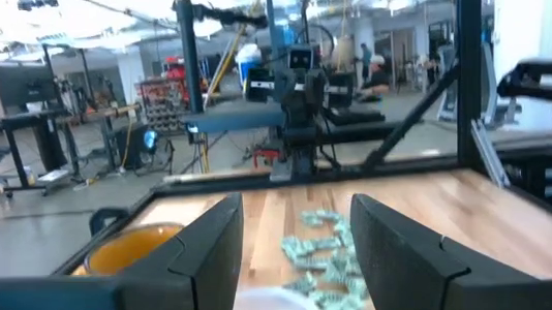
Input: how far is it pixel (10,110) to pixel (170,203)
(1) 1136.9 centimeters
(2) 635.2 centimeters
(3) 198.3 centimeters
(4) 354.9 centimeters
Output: (4)
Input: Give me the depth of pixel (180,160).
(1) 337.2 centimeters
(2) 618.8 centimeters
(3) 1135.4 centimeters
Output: (1)
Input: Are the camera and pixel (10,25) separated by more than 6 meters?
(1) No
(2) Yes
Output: (1)
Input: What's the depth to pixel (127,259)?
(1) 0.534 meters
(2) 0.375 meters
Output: (2)
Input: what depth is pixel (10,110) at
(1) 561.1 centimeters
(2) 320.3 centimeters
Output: (2)
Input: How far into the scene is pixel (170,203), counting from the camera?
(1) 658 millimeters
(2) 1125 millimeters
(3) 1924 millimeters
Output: (1)
